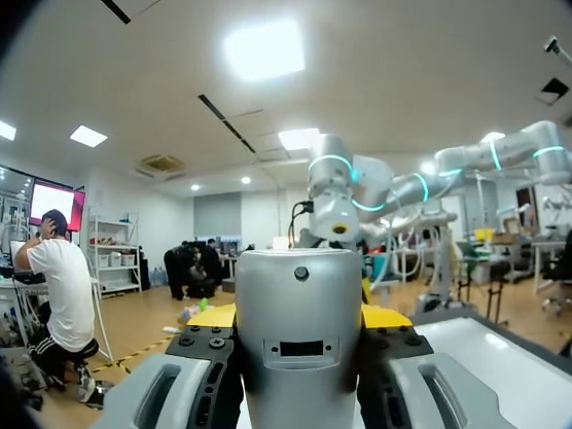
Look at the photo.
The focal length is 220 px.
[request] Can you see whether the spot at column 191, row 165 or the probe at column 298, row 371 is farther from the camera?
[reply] spot at column 191, row 165
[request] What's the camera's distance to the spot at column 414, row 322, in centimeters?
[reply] 53.0
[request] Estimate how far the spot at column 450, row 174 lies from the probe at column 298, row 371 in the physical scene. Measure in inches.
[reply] 29.0
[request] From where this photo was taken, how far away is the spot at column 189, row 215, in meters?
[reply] 5.728
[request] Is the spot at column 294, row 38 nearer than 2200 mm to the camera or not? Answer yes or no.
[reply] yes
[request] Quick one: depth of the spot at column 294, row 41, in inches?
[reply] 53.4
